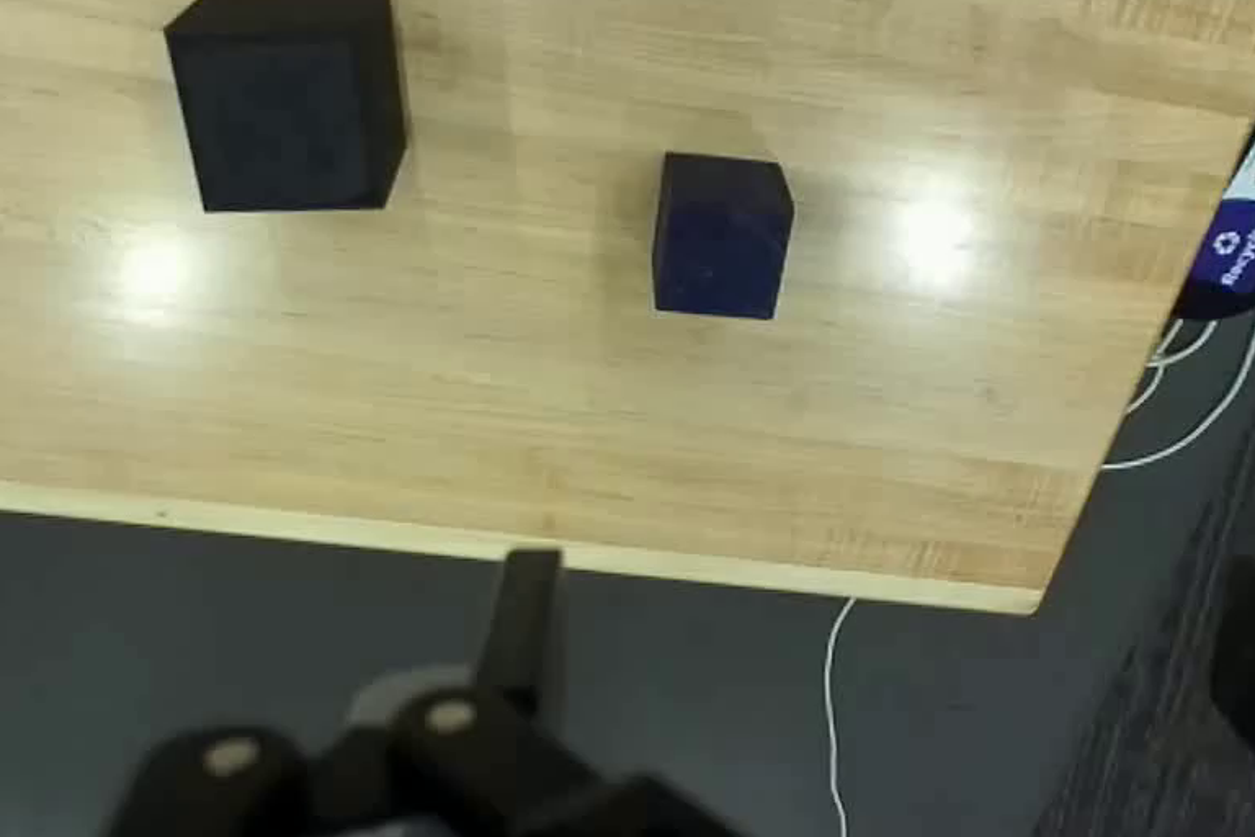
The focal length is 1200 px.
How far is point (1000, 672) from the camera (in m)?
1.977
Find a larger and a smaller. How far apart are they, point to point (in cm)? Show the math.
Larger: at (294, 103), depth ≈ 41.7 cm
Smaller: at (724, 237), depth ≈ 46.6 cm
Difference in the image plane ≈ 15.6 cm
Depth difference = 46.6 − 41.7 = 4.9 cm
Straight-line distance = √(difference in the image plane² + depth difference²) = √(15.6² + 4.9²) = 16.4 cm
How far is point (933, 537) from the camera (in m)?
0.620
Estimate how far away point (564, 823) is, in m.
0.091
